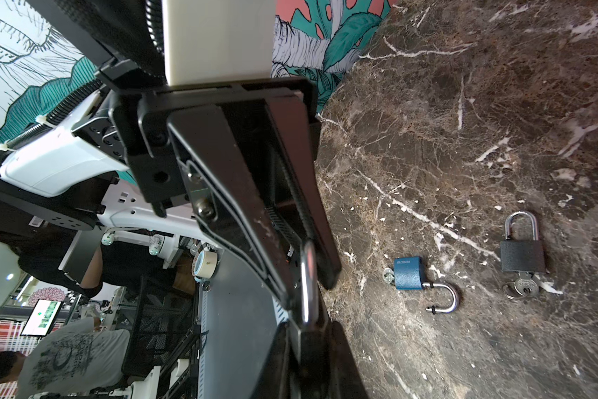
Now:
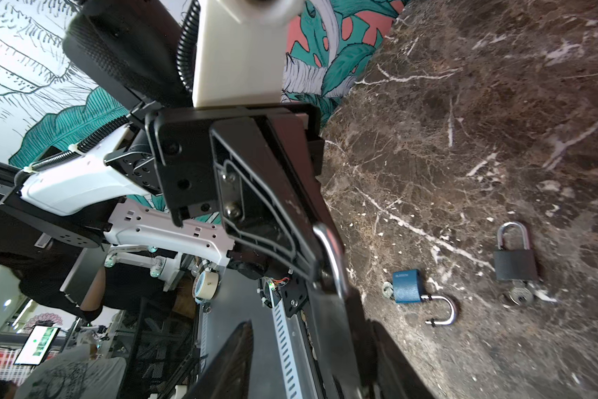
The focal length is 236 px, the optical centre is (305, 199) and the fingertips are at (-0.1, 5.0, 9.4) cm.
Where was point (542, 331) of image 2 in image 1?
[545, 323]
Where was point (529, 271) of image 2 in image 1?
[537, 263]
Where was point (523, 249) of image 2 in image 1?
[531, 240]
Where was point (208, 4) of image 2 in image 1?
out of view
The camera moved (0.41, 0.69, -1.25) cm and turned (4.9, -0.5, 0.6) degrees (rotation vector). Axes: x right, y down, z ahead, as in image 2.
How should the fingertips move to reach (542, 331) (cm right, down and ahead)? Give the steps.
Same point in image 1: (545, 323)
Lens distortion: small
With the camera's turn undone = (545, 323) rotated by (-4.9, 0.5, -0.6) degrees = (563, 349)
Parallax in x = 563 − 542 = 21 px
Pixels from centre = 563 − 305 = 258 px
Depth = (focal length × move right − pixels from centre × move ahead) ÷ parallax = (236 × 0.41 − 258 × (-1.25)) ÷ 21 = (96.76 − (-322.5)) ÷ 21 = 419.26 ÷ 21 = 20.0 cm
Right of the camera ≈ 20.2 cm
Down from the camera ≈ 10.5 cm
From the fingertips = (right, down, depth) − fingertips = (20.2, 10.5, 20.0) − (-0.1, 5.0, 9.4) = (20.3, 5.5, 10.6) cm
Would the fingertips close on that exact spot? no
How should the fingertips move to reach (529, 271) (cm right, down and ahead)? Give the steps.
Same point in image 1: (537, 263)
Lens distortion: small
With the camera's turn undone = (537, 263) rotated by (-4.9, 0.5, -0.6) degrees = (548, 283)
Parallax in x = 548 − 529 = 19 px
Pixels from centre = 548 − 305 = 243 px
Depth = (focal length × move right − pixels from centre × move ahead) ÷ parallax = (236 × 0.41 − 243 × (-1.25)) ÷ 19 = (96.76 − (-303.75)) ÷ 19 = 400.51 ÷ 19 = 21.1 cm
Right of the camera ≈ 20.2 cm
Down from the camera ≈ 6.0 cm
From the fingertips = (right, down, depth) − fingertips = (20.2, 6.0, 21.1) − (-0.1, 5.0, 9.4) = (20.3, 1.0, 11.7) cm
Would the fingertips close on that exact spot? no
